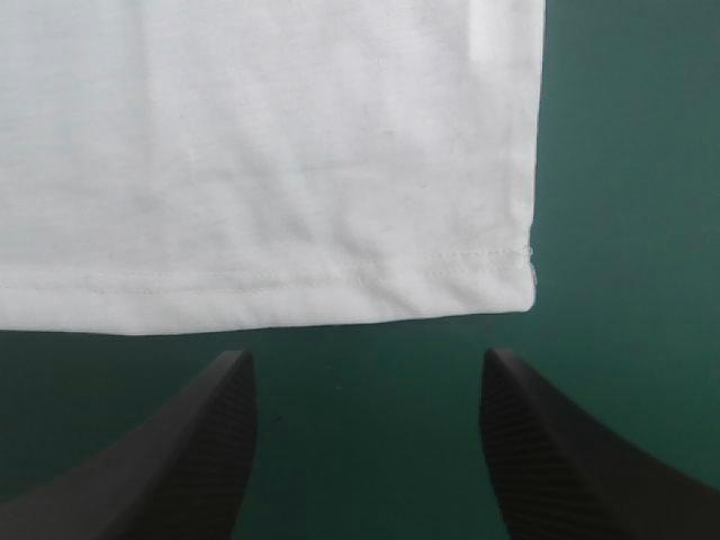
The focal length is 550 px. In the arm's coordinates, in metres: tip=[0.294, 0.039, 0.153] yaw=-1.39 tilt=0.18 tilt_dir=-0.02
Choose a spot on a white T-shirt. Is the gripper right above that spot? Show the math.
White T-shirt: at (223, 163)
Going straight down, the gripper lands at: (353, 294)
Error right in the image ≈ -0.045 m
Error up in the image ≈ 0.045 m
Image right, in the arm's axes = (cos(yaw), sin(yaw)) = (cos(-1.39), sin(-1.39)) = (0.180, -0.984)
Image up, in the arm's axes = (-sin(yaw), cos(yaw)) = (0.984, 0.180)
Move = error right × image right + error up × image up = -0.045 × (0.180, -0.984) + 0.045 × (0.984, 0.180) = (0.036, 0.052) m
Goal = tip + move = (0.294, 0.039) + (0.036, 0.052) = (0.330, 0.091) m
Length of the move = √(0.036² + 0.052²) = 0.063 m
Lined up (within 0.02 m)? 0.063 ≥ 0.02, so no
